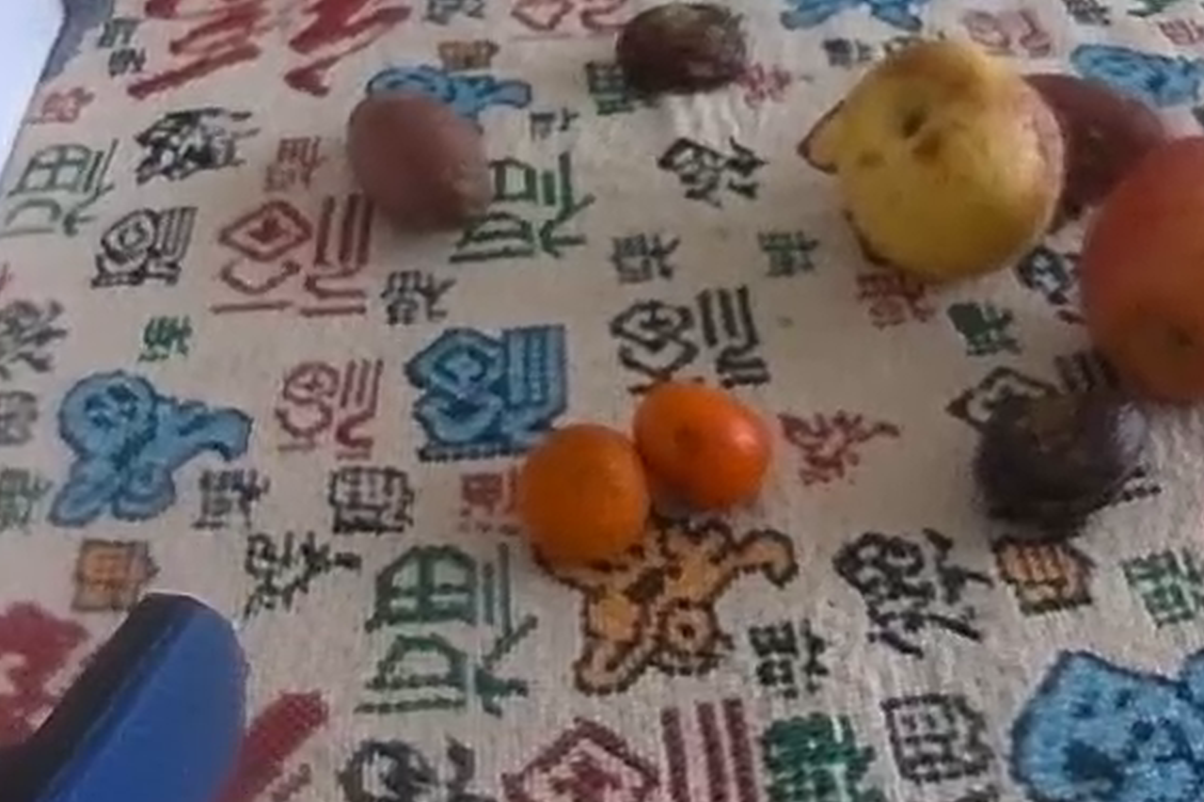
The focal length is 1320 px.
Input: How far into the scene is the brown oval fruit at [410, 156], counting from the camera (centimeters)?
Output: 38.0
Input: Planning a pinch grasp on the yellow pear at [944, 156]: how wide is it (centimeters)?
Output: 6.3
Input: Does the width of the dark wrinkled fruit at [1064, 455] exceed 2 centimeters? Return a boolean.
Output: true
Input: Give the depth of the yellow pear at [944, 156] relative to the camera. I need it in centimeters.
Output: 35.0
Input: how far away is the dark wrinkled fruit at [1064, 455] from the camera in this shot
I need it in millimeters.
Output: 294
